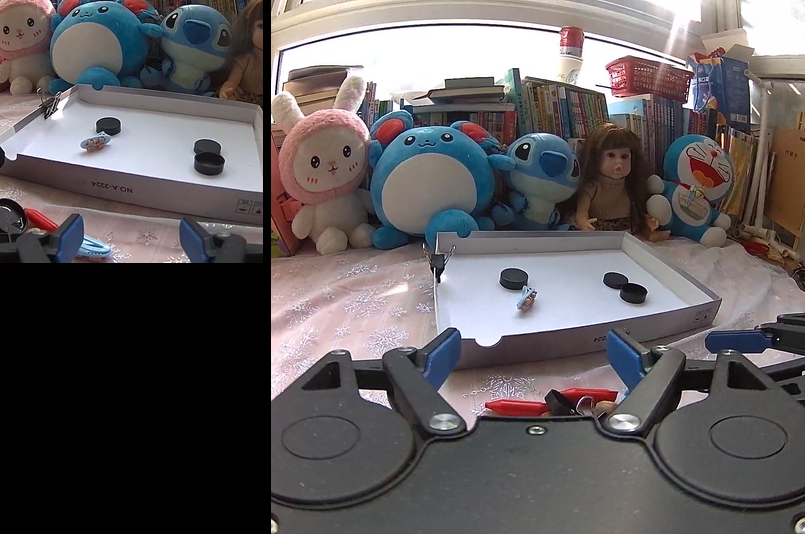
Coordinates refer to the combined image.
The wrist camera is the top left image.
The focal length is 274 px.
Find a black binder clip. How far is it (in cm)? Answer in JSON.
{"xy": [50, 105], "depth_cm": 37.0}
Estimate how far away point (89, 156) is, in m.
0.316
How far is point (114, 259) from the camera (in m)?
0.188
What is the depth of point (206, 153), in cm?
30.3
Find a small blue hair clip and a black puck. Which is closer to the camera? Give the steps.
Small blue hair clip: pixel (95, 142), depth ≈ 32.2 cm
Black puck: pixel (108, 125), depth ≈ 36.1 cm
Depths: 32.2 < 36.1
Answer: small blue hair clip
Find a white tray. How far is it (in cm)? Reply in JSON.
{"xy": [173, 194], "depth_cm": 22.3}
